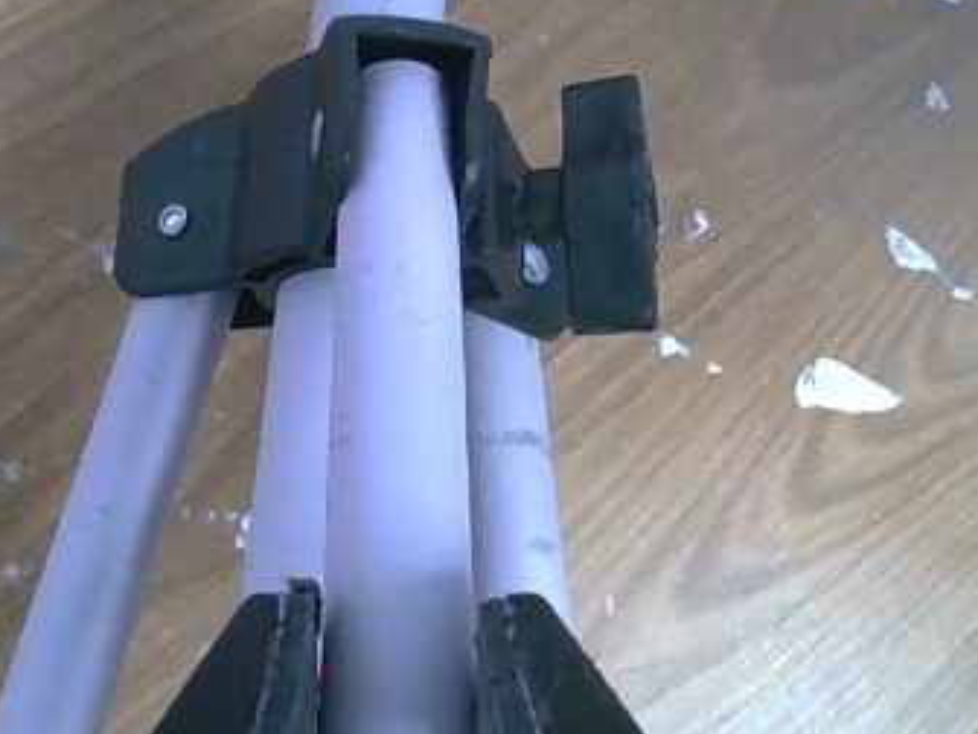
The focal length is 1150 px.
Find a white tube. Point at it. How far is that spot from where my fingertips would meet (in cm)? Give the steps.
Where the fingertips would meet: pixel (400, 666), depth: about 9.5 cm
White tube: pixel (68, 653), depth: about 13.3 cm
Ahead = object depth - fingertip depth = 13.3 - 9.5 = 3.8 cm
Right of the fingertips: about -3.8 cm
Down from the fingertips: about 1.2 cm
Straight-line distance = sqrt(ahead^2 + right^2 + down^2) = sqrt(3.8^2 + (-3.8)^2 + 1.2^2) = 5.5 cm
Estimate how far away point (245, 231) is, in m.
0.136
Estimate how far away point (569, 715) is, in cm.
6.9
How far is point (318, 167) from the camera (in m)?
0.128
